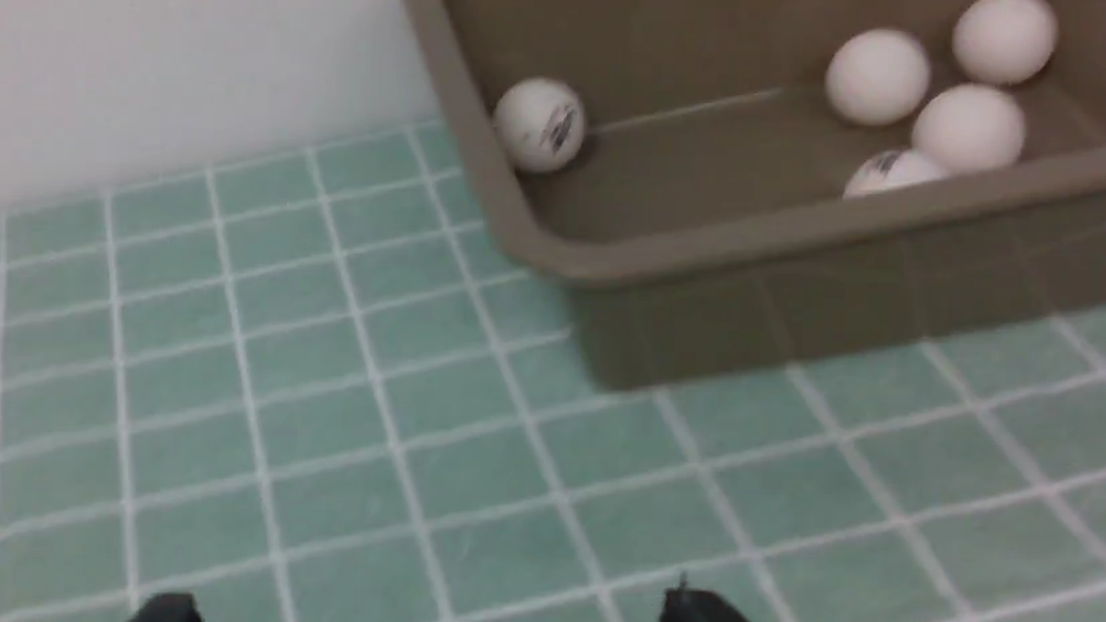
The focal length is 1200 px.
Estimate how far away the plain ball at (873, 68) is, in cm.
52.3
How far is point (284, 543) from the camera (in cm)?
42.3
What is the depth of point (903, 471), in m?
0.413
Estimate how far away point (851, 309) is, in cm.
42.7
